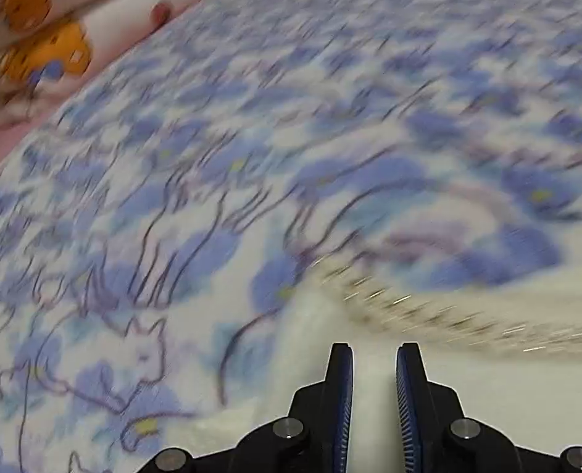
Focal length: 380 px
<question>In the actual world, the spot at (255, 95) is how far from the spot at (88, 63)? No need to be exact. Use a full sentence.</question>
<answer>The direct distance between the spot at (255, 95) and the spot at (88, 63) works out to 22 in.</answer>
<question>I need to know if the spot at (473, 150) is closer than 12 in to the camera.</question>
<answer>yes</answer>
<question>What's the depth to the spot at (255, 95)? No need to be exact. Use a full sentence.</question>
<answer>The spot at (255, 95) appears at a camera distance of 13 in.</answer>
